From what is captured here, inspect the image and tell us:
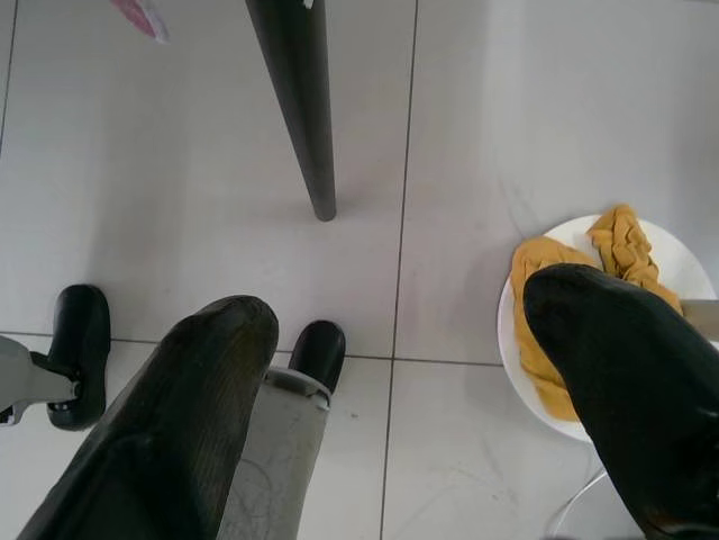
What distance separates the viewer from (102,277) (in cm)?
62.5

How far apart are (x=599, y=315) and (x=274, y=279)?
1.876ft

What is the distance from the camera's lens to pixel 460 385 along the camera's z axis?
63.0 cm

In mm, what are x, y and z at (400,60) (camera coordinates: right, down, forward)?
(59, -295, 655)

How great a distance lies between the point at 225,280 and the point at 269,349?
1.814 feet

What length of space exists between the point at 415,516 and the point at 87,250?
578mm

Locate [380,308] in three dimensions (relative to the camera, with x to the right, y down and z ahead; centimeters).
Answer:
(2.8, 6.1, 63.4)

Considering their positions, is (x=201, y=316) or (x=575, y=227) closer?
(x=201, y=316)

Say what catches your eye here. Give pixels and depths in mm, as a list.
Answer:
- yellow cloth (539,254): 587 mm

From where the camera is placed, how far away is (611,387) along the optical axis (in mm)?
72

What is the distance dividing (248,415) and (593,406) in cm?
6.1

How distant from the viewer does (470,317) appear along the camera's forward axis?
0.634 m

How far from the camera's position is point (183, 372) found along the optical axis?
0.066 m

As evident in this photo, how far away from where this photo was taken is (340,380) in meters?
0.626

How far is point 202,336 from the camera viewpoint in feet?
0.243

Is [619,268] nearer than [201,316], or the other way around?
[201,316]

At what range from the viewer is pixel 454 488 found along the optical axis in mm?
619
